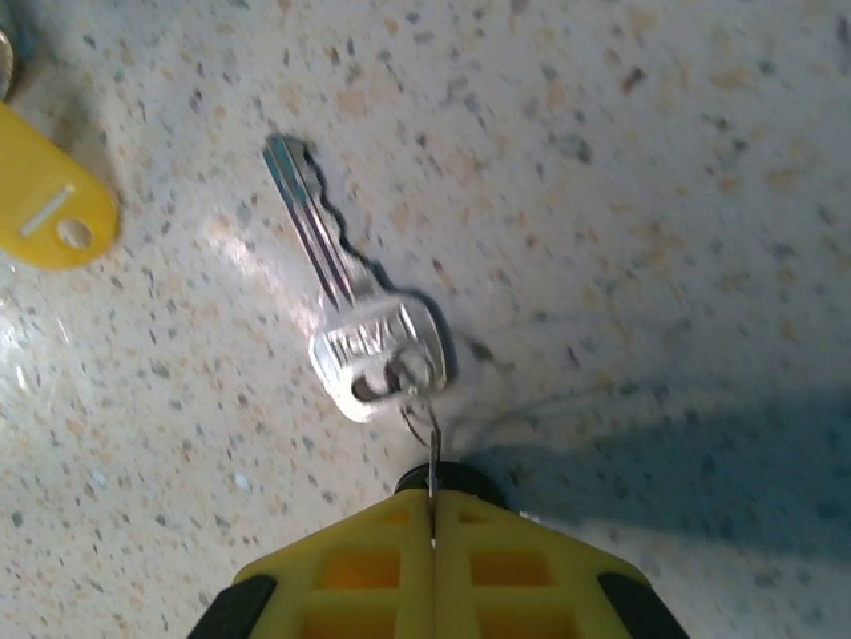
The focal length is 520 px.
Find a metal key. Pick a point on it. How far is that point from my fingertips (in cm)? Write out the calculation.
Where the fingertips would meet: pixel (435, 518), depth ≈ 9.3 cm
Metal key: pixel (379, 332), depth ≈ 9.6 cm
Forward = object depth - fingertip depth = 9.6 - 9.3 = 0.3 cm
Right of the fingertips ≈ -1.0 cm
Down from the fingertips ≈ -3.3 cm
Distance = √(forward² + right² + down²) = √(0.3² + (-1.0)² + (-3.3)²) = 3.5 cm
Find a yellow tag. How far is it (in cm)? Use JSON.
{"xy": [57, 212], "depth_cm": 9.8}
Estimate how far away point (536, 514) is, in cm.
9.7
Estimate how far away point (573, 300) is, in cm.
8.5
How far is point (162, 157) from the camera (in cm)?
9.8
